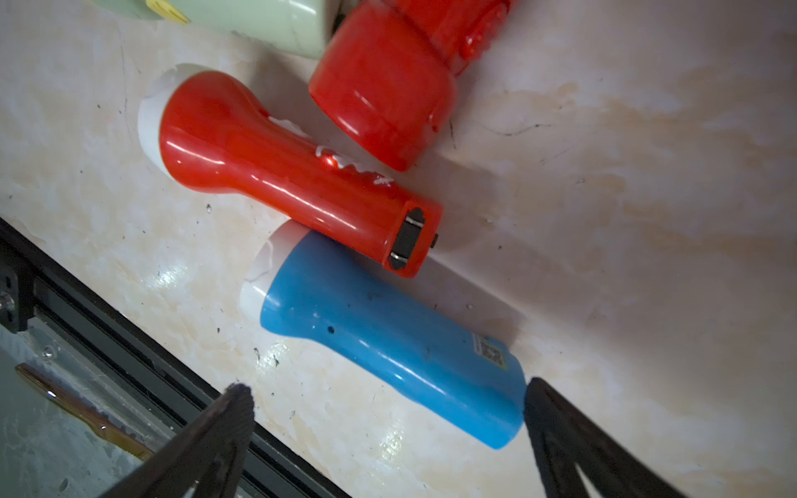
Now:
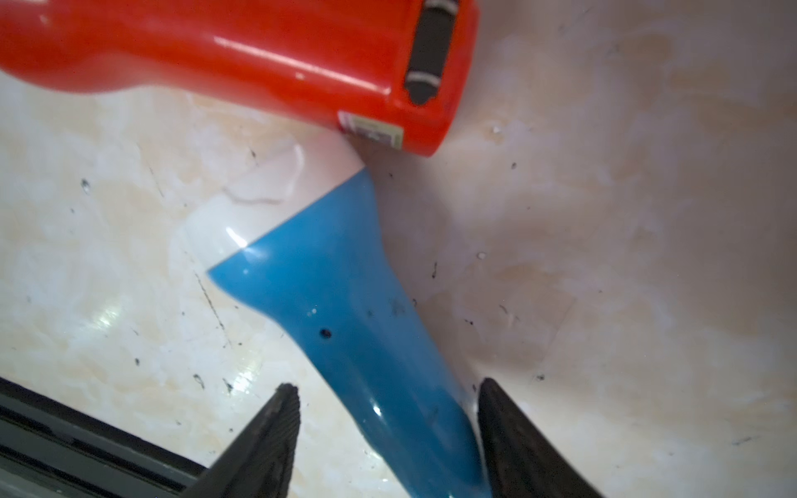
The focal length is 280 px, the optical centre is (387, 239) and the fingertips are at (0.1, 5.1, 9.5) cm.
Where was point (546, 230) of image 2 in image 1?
[521, 299]
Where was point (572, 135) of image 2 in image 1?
[546, 234]
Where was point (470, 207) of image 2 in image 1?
[464, 270]
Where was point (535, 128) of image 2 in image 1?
[518, 224]
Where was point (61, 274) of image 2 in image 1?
[182, 261]
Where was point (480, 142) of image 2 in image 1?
[477, 226]
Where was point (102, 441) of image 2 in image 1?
[184, 380]
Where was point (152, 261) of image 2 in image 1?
[241, 264]
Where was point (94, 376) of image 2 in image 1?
[188, 333]
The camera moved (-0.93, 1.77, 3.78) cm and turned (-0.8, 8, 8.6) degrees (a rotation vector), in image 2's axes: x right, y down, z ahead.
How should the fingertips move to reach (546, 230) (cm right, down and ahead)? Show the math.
Match in image 1: (521, 299)
Lens distortion: small
Without the rotation = (521, 299) rotated by (0.8, -8, -8.6) degrees = (482, 275)
Disparity in x = 482 − 546 = -64 px
Pixels from centre = 482 − 387 = 95 px
Depth = (focal length × move right − pixels from centre × move ahead) / disparity = (280 × (-0.93) − 95 × 3.78) / (-64) = (-260.4 − 359.1) / (-64) = -619.5 / (-64) = 9.7 cm
Right of the camera = (x − centre x) × depth / focal length = (546 − 387) × 9.7 / 280 = 5.5 cm
Down from the camera = (y − centre y) × depth / focal length = (230 − 239) × 9.7 / 280 = -0.3 cm
From the fingertips = (right, down, depth) − fingertips = (5.5, -0.3, 9.7) − (0.1, 5.1, 9.5) = (5.4, -5.4, 0.2) cm
Between the fingers? no
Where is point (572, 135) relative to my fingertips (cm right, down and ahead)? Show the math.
Match in image 1: (546, 234)
Lens distortion: small
Without the rotation = (546, 234) rotated by (0.8, -8, -8.6) degrees = (495, 211)
Disparity in x = 495 − 572 = -77 px
Pixels from centre = 495 − 387 = 108 px
Depth = (focal length × move right − pixels from centre × move ahead) / disparity = (280 × (-0.93) − 108 × 3.78) / (-77) = (-260.4 − 408.24) / (-77) = -668.64 / (-77) = 8.7 cm
Right of the camera ≈ 5.8 cm
Down from the camera ≈ -3.0 cm
From the fingertips = (right, down, depth) − fingertips = (5.8, -3.0, 8.7) − (0.1, 5.1, 9.5) = (5.7, -8.1, -0.8) cm
Between the fingers? no
